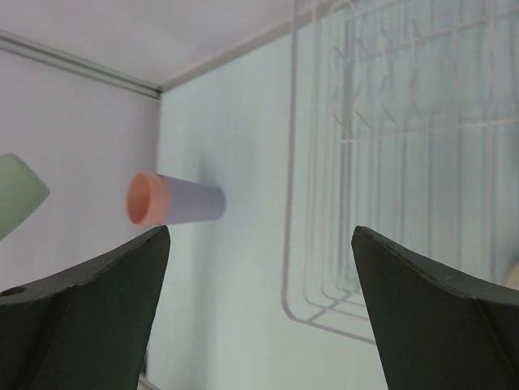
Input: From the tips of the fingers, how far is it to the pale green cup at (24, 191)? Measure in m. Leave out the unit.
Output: 0.278
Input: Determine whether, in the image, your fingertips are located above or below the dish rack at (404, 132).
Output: below
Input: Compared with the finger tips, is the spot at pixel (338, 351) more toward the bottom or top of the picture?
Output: bottom
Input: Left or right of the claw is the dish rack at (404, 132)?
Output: right
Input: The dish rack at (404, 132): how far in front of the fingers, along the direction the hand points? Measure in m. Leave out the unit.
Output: 0.221
